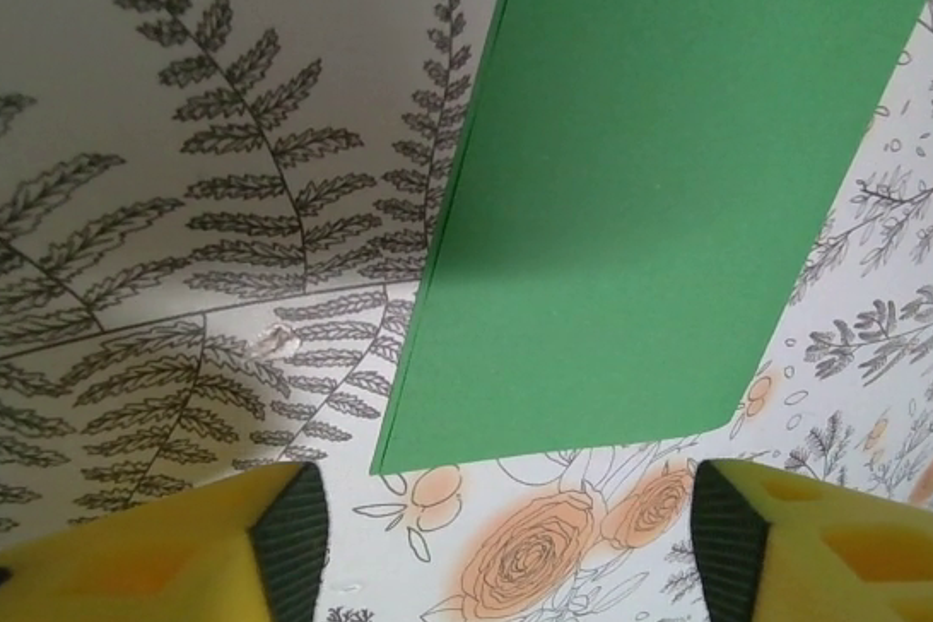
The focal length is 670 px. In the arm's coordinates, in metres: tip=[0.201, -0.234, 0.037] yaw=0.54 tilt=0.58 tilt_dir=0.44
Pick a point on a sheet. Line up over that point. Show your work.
Sheet: pixel (679, 144)
Spot straight below the gripper: (426, 391)
Gap right in the picture ≈ 0.053 m
Gap up in the picture ≈ 0.034 m
Picture right, in the arm's axes = (cos(yaw), sin(yaw)) = (cos(0.54), sin(0.54)) = (0.858, 0.514)
Picture up, in the arm's axes = (-sin(yaw), cos(yaw)) = (-0.514, 0.858)
Move = gap right × picture right + gap up × picture up = 0.053 × (0.858, 0.514) + 0.034 × (-0.514, 0.858) = (0.028, 0.056) m
Goal = tip + move = (0.201, -0.234) + (0.028, 0.056) = (0.229, -0.178) m
Distance to move = √(0.028² + 0.056²) = 0.063 m
Lined up before moving (within 0.02 m)? 0.063 ≥ 0.02, so no
